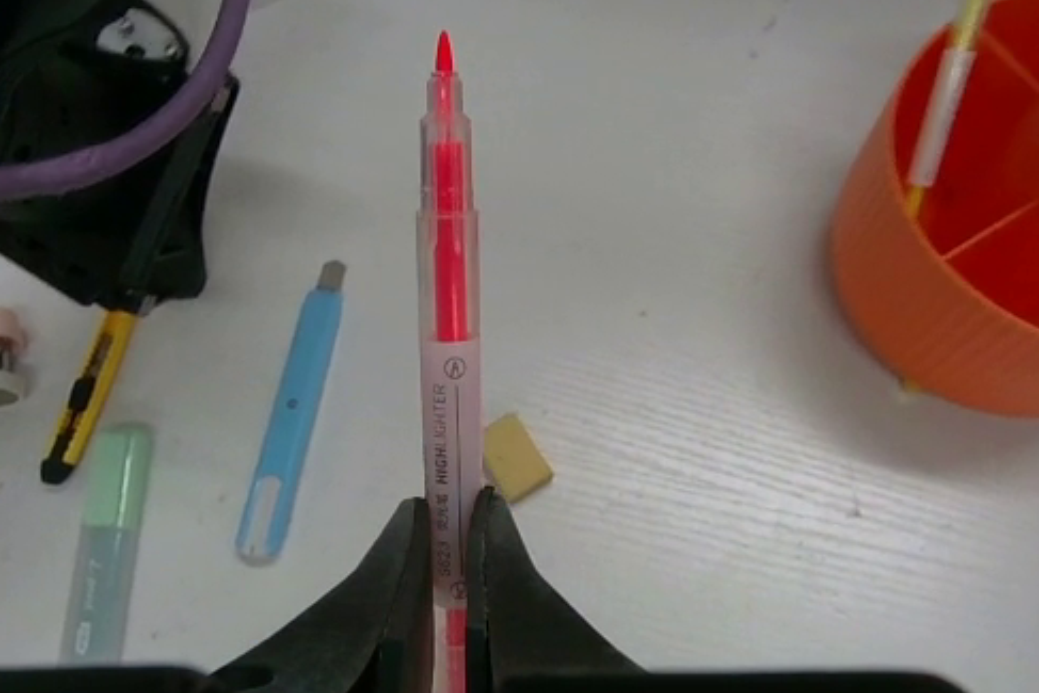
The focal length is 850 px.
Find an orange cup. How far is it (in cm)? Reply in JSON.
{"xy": [1012, 220], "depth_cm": 28.7}
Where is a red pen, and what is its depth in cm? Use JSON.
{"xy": [449, 231], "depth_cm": 13.2}
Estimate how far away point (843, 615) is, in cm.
33.4
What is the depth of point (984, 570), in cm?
33.5
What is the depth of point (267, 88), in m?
0.434
